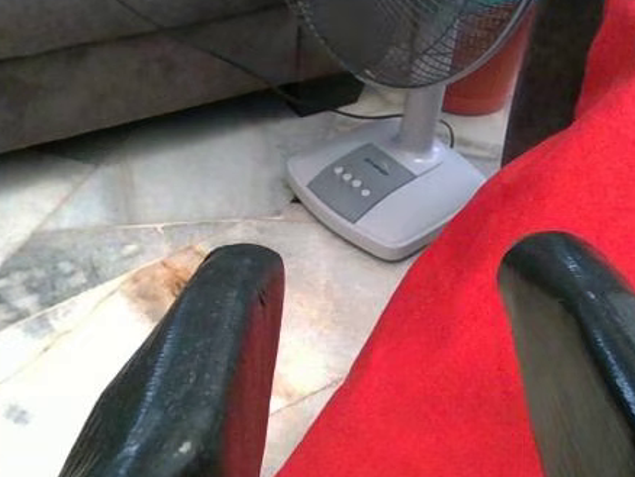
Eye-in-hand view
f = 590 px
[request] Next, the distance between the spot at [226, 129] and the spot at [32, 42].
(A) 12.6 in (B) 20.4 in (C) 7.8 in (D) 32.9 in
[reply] A
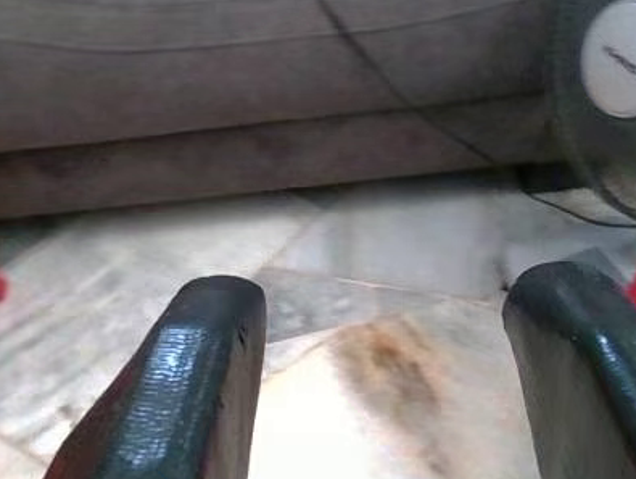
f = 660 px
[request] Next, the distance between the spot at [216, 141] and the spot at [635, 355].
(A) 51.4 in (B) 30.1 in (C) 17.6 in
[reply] B
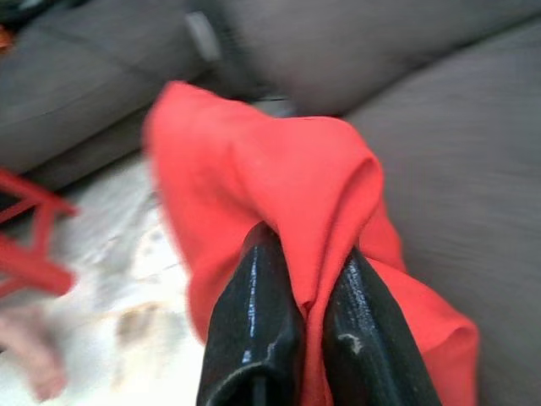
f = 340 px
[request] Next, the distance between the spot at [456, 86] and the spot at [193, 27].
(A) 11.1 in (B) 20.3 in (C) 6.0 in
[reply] B
